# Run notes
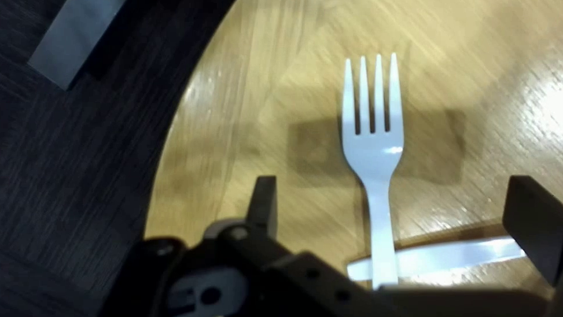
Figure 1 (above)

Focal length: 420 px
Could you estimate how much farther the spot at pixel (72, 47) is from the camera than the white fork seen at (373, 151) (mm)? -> 443 mm
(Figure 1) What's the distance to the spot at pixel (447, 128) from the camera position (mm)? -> 186 mm
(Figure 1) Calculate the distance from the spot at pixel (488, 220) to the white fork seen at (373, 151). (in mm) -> 67 mm
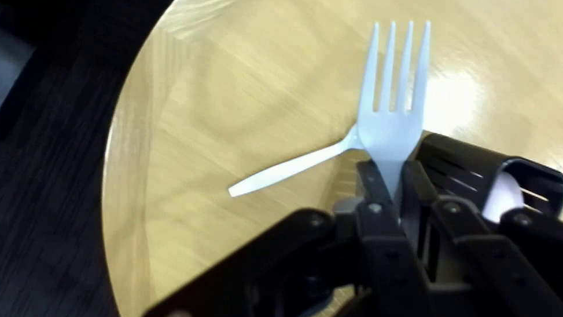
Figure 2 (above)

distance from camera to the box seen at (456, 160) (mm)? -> 321 mm
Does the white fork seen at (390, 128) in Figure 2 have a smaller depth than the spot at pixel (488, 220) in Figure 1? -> Yes
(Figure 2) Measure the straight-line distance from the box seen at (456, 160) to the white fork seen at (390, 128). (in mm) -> 182 mm
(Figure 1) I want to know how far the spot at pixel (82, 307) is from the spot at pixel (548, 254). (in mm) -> 878 mm
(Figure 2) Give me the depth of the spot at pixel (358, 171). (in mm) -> 162 mm
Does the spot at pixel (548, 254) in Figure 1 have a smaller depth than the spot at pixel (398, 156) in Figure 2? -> Yes
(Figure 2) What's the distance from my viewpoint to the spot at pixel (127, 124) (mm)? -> 323 mm
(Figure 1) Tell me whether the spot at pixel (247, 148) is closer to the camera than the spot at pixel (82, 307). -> Yes
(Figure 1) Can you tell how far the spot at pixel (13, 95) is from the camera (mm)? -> 720 mm
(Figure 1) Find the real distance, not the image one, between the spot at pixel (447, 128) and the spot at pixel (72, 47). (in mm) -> 597 mm
